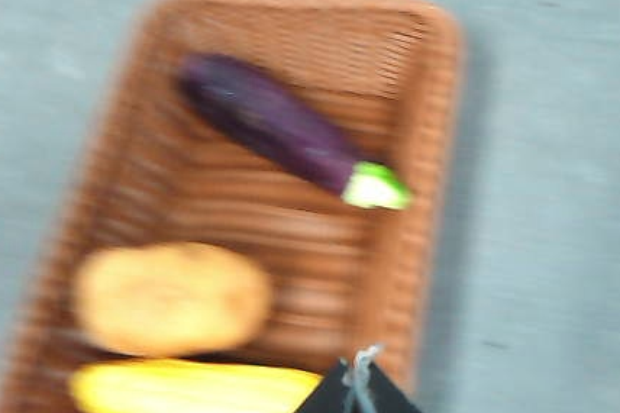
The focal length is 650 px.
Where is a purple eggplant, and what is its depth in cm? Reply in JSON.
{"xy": [273, 122], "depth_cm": 37.1}
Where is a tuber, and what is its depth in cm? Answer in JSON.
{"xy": [171, 297], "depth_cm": 31.4}
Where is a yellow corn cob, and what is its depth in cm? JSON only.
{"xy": [194, 402], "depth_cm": 31.3}
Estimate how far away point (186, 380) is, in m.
0.319
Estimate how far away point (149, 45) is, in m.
0.389
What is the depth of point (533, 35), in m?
0.443
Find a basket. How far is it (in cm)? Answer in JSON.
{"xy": [136, 181], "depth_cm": 38.0}
